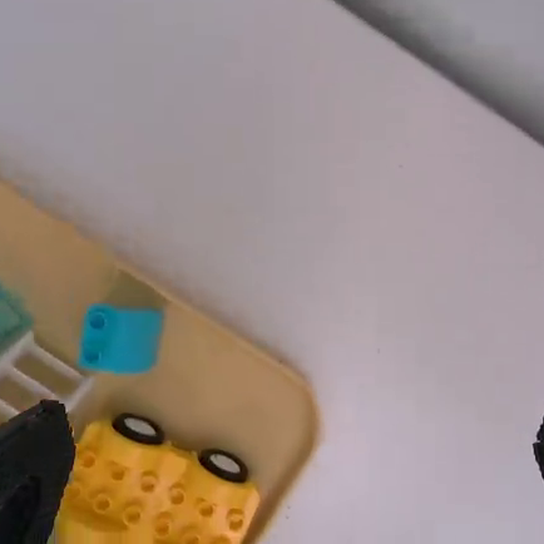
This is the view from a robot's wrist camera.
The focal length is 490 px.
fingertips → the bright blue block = 178 millimeters
